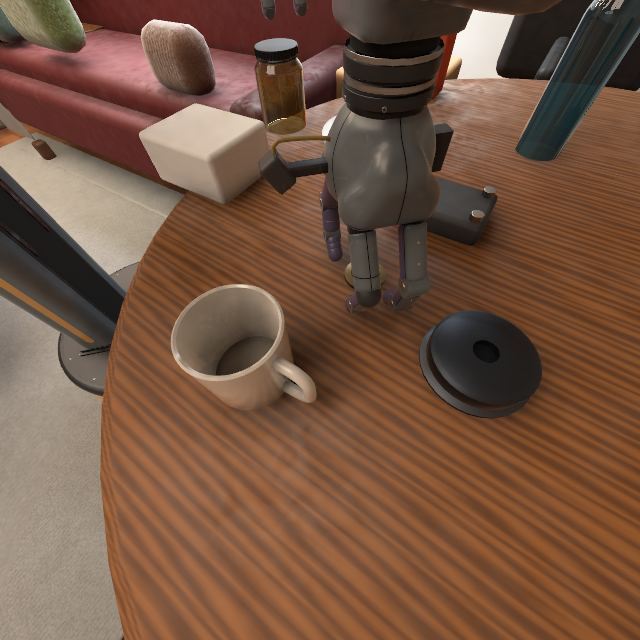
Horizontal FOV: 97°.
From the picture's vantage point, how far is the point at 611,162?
47.8 cm

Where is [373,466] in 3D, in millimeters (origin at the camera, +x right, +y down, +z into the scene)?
(46, 127, 242)

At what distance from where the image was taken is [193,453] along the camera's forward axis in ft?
0.828

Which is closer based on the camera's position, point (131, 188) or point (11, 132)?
point (131, 188)

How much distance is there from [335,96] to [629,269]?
120.7 cm

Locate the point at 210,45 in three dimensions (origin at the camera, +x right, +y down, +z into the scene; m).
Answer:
(-0.594, -1.488, 1.513)

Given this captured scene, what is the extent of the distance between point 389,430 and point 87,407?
1.288m

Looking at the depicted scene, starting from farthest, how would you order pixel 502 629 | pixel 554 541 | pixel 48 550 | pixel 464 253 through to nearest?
pixel 48 550 > pixel 464 253 > pixel 554 541 > pixel 502 629

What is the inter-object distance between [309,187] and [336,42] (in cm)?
121.4

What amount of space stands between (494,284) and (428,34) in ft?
0.908

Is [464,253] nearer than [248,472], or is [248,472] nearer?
[248,472]

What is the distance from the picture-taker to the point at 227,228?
1.376 feet

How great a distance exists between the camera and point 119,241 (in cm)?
159.5

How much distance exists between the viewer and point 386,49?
0.495 ft

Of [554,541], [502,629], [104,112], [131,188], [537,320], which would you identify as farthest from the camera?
[131,188]

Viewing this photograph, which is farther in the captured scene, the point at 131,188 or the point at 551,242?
the point at 131,188

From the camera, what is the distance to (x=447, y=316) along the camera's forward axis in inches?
11.48

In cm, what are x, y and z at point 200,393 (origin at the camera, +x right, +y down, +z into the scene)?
(-12.1, 7.4, 28.2)

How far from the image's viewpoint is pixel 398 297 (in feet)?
0.887

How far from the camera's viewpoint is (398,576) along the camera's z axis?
0.666 ft

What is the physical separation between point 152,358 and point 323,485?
22.2 cm

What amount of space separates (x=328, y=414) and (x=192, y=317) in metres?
0.152

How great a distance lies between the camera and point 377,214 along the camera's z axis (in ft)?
0.658
